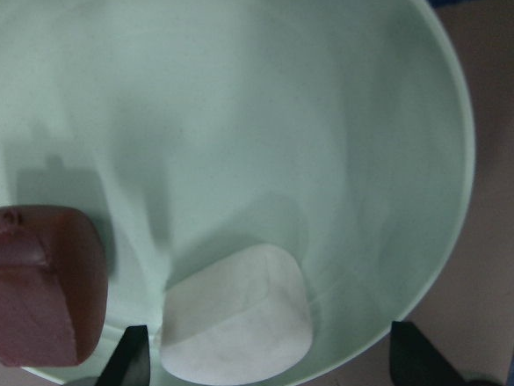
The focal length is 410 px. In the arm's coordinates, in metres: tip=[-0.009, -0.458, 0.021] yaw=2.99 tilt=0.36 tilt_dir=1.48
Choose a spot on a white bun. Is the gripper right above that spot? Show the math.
White bun: at (238, 316)
Going straight down, the gripper lands at: (266, 335)
Error right in the picture ≈ -0.011 m
Error up in the picture ≈ 0.022 m
Picture right, in the arm's axes = (cos(yaw), sin(yaw)) = (cos(2.99), sin(2.99)) = (-0.989, 0.151)
Picture up, in the arm's axes = (-sin(yaw), cos(yaw)) = (-0.151, -0.989)
Move = error right × picture right + error up × picture up = -0.011 × (-0.989, 0.151) + 0.022 × (-0.151, -0.989) = (0.008, -0.023) m
New position = tip + move = (-0.009, -0.458) + (0.008, -0.023) = (-0.001, -0.481) m
Length of the move = √(0.008² + (-0.023)²) = 0.024 m
Lined up (within 0.02 m)? 0.024 ≥ 0.02, so no
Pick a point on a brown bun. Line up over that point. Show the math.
Brown bun: at (35, 286)
Going straight down, the gripper lands at: (266, 335)
Error right in the picture ≈ -0.074 m
Error up in the picture ≈ 0.042 m
Picture right, in the arm's axes = (cos(yaw), sin(yaw)) = (cos(2.99), sin(2.99)) = (-0.989, 0.151)
Picture up, in the arm's axes = (-sin(yaw), cos(yaw)) = (-0.151, -0.989)
Move = error right × picture right + error up × picture up = -0.074 × (-0.989, 0.151) + 0.042 × (-0.151, -0.989) = (0.067, -0.053) m
New position = tip + move = (-0.009, -0.458) + (0.067, -0.053) = (0.058, -0.511) m
Length of the move = √(0.067² + (-0.053)²) = 0.085 m
Already lined up (within 0.02 m)? 0.085 ≥ 0.02, so no
